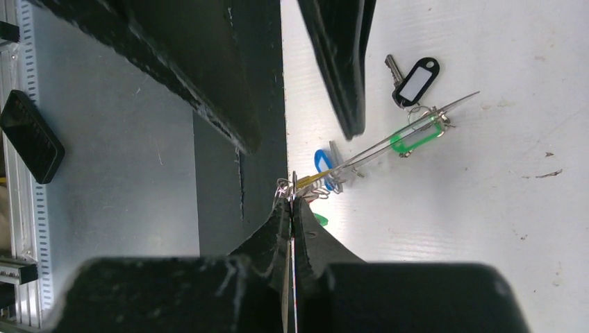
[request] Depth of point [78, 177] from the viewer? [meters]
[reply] Approximately 0.472 metres
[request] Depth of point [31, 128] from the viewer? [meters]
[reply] Approximately 0.493 metres
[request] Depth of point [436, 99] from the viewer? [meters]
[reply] Approximately 0.270 metres
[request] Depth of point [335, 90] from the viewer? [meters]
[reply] Approximately 0.095 metres
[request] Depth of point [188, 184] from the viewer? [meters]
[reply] Approximately 0.387 metres
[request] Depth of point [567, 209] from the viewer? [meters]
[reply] Approximately 0.237 metres
